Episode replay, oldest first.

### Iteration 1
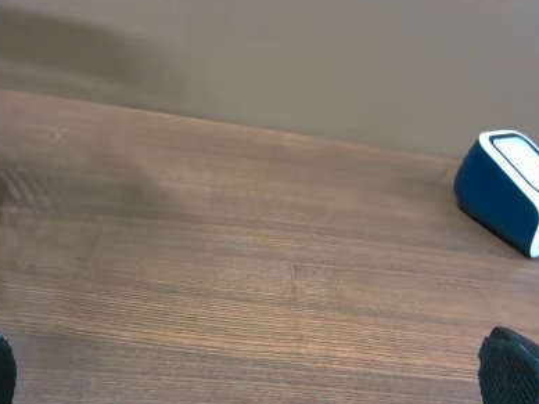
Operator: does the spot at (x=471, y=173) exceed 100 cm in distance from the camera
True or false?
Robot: False
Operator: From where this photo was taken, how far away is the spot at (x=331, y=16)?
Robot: Its depth is about 54.5 cm.
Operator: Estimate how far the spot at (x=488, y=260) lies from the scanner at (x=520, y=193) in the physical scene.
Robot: Around 7.4 cm, point to point.

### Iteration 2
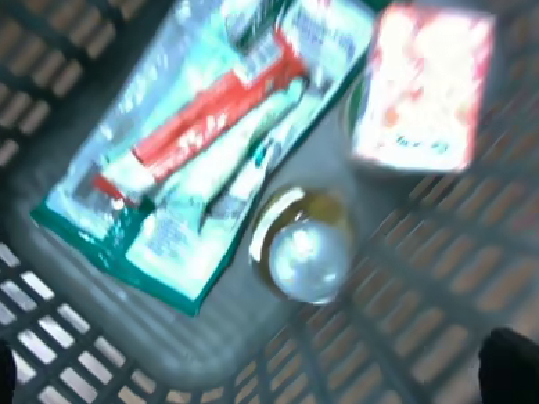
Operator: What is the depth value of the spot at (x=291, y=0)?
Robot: 31.2 cm from the camera.
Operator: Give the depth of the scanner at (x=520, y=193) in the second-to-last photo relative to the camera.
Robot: It's 45.2 cm away.
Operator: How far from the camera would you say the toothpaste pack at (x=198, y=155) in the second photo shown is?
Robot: Somewhere near 30.6 cm.
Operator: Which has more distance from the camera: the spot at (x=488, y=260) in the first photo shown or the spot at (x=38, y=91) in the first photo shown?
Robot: The spot at (x=38, y=91) in the first photo shown is further away.
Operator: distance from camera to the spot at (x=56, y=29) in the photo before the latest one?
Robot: Around 54.1 cm.
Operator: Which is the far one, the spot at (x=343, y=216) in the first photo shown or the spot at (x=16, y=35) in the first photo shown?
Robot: The spot at (x=16, y=35) in the first photo shown lies farther out.
